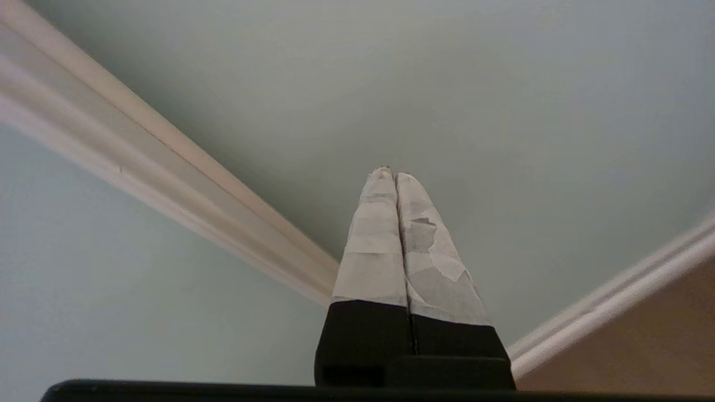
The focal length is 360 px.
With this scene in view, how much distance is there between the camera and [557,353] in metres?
0.864

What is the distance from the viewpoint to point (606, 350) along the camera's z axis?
2.759 feet

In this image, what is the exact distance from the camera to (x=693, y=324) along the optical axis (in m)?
0.800

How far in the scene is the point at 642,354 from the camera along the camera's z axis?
0.805 meters

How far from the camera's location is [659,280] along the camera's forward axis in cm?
80.1

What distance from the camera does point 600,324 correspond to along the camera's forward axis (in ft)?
2.720

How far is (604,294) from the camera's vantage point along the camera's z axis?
78.6cm

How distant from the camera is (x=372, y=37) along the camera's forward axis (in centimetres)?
23.3

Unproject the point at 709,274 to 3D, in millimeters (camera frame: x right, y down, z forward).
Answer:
(843, 167, 842)

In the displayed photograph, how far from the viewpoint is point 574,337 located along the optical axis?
31.55 inches

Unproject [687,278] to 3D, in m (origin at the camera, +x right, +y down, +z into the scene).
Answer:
(0.803, 0.181, 0.854)
